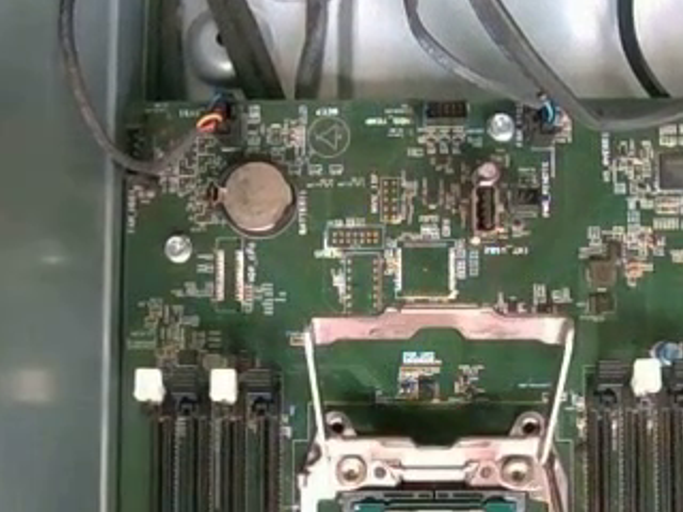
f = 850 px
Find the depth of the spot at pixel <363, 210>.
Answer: 25.0 centimeters or so.
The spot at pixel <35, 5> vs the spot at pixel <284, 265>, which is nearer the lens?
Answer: The spot at pixel <35, 5> is the nearer one.
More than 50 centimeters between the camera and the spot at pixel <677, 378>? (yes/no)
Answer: no
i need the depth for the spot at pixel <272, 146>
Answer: Its depth is about 25.6 centimeters.
